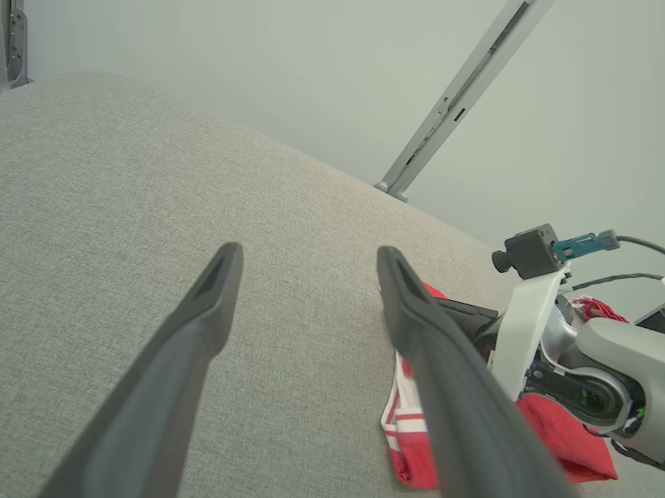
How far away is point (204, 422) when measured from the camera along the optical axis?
206 mm

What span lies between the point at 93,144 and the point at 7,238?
0.139 metres

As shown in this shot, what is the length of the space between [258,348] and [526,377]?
18.5 centimetres

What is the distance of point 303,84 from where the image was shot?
0.785 m

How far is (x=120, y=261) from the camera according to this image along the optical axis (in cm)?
23.5

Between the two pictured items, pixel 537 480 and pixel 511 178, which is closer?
pixel 537 480

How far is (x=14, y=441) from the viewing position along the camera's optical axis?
0.155 metres

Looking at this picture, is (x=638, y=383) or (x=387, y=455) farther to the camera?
(x=387, y=455)

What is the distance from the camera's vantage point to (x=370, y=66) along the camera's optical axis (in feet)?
2.500

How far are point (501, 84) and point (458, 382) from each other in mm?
906

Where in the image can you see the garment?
[558,446]

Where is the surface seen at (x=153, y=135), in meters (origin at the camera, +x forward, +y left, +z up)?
(0.357, 0.201, 0.128)

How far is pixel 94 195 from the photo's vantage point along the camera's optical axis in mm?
262

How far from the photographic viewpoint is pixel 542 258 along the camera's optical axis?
0.251 metres

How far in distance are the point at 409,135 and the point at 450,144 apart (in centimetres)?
11.0

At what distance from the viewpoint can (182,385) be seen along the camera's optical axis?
6.3 cm

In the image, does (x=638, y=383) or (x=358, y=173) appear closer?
(x=638, y=383)

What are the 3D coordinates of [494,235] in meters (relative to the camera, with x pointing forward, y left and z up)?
(1.052, -0.481, 0.042)
